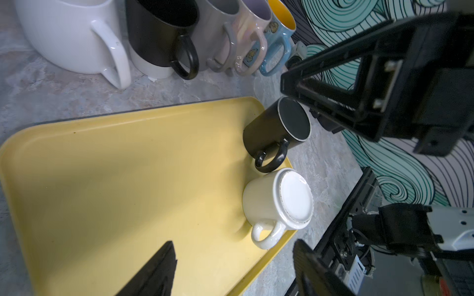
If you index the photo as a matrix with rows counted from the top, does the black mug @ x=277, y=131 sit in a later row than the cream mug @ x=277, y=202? no
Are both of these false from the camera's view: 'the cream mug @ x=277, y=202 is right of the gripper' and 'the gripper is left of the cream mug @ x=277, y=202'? no
